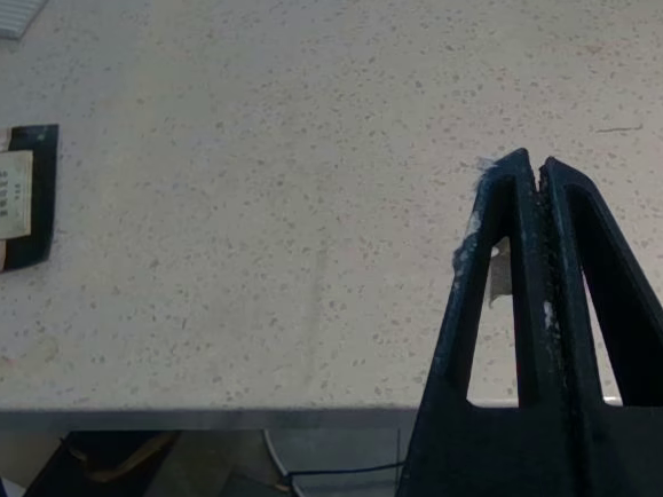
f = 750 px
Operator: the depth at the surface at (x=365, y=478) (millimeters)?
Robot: The surface at (x=365, y=478) sits about 1138 millimeters away.
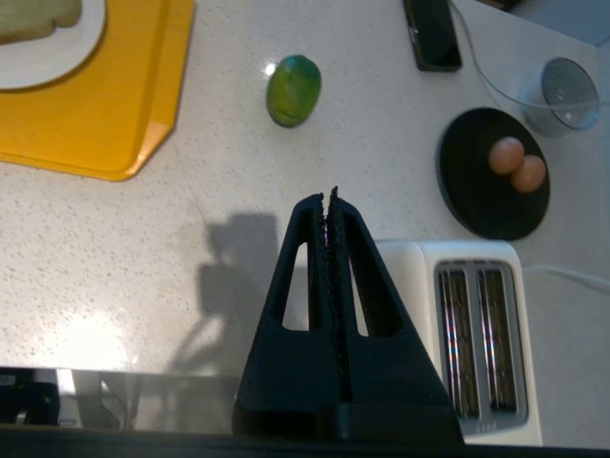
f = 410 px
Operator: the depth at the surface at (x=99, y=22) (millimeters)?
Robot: The surface at (x=99, y=22) sits about 436 millimeters away.
